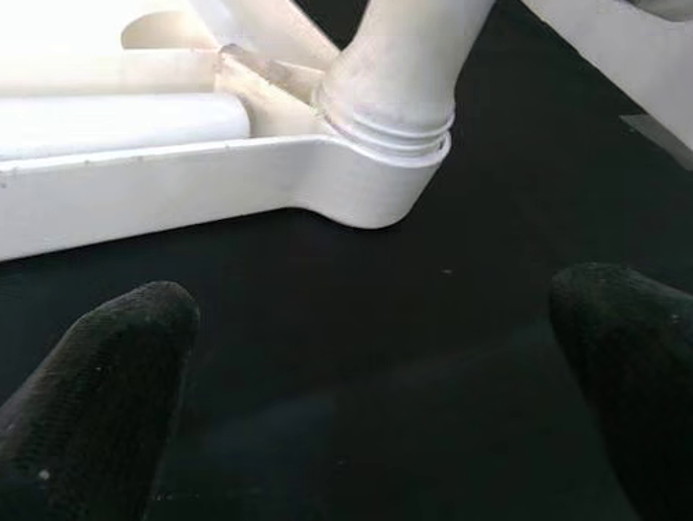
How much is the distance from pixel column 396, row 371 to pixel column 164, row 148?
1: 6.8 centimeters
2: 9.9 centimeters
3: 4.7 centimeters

2

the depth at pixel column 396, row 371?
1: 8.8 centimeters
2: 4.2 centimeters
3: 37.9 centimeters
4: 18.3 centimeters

4

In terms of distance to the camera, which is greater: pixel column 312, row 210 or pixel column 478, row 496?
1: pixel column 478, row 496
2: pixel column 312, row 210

2

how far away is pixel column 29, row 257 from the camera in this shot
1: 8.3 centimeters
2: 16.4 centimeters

2

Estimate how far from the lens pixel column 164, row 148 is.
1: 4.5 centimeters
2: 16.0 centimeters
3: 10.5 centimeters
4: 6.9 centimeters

2

